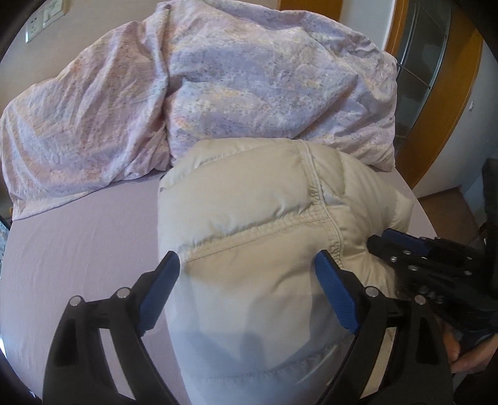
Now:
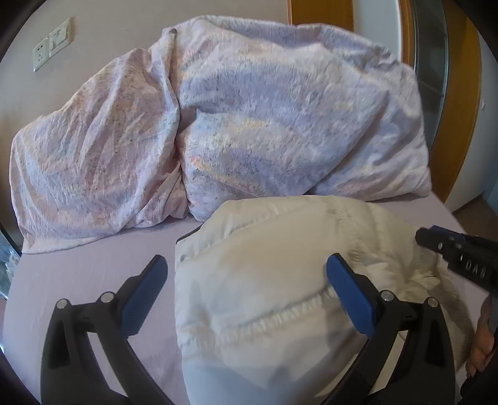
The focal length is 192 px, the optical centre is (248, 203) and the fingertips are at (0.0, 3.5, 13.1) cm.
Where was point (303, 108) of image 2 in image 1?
[274, 82]
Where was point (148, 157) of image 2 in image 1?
[139, 117]
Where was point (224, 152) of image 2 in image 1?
[204, 115]
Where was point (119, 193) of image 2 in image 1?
[111, 150]
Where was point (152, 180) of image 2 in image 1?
[141, 137]
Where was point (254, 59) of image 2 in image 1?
[237, 39]
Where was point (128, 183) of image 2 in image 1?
[120, 140]
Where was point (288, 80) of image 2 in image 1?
[264, 58]
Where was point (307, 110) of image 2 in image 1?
[277, 84]
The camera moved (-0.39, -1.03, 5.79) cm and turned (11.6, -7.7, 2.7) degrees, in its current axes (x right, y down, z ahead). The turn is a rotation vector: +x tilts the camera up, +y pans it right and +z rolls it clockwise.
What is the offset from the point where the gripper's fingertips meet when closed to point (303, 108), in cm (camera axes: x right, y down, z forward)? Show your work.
Match in image 1: (274, 82)
Lens distortion: too large to triangulate
Depth ~ 23.9 cm
Right of the camera ~ 7.7 cm
Down from the camera ~ -13.4 cm
From the fingertips = (right, down, depth) - fingertips = (7.7, -13.4, 23.9) - (0.0, 3.5, 13.1) = (7.7, -16.9, 10.8) cm
Is that point where the fingertips would close? no
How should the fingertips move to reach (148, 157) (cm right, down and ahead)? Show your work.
Match in image 1: (139, 117)
Lens distortion: too large to triangulate
Depth ~ 26.1 cm
Right of the camera ~ -15.3 cm
Down from the camera ~ -7.1 cm
From the fingertips = (right, down, depth) - fingertips = (-15.3, -7.1, 26.1) - (0.0, 3.5, 13.1) = (-15.3, -10.6, 13.0) cm
Is that point where the fingertips would close? no
